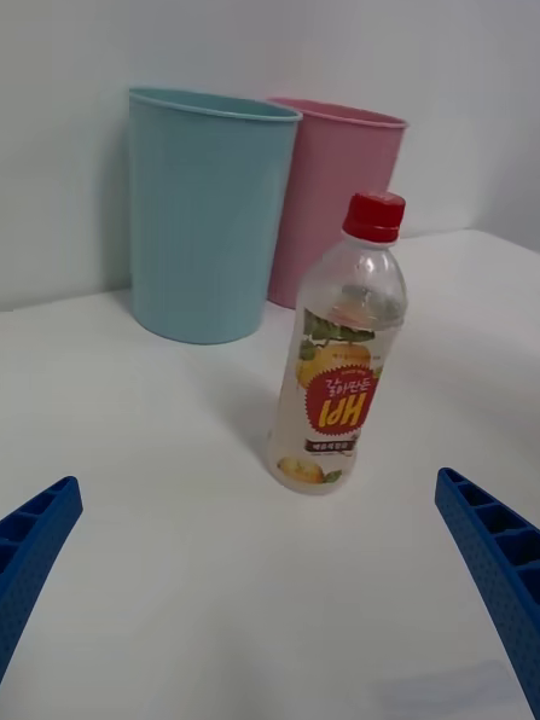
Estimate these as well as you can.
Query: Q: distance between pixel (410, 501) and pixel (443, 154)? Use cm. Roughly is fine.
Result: I get 70 cm.
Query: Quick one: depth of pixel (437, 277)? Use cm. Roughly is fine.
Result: Roughly 77 cm from the viewpoint.
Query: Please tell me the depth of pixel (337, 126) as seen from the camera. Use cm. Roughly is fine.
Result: Looks like 47 cm.
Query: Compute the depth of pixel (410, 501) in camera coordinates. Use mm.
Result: Maybe 358 mm.
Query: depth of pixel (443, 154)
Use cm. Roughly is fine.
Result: 84 cm from the camera.
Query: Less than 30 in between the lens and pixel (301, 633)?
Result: yes
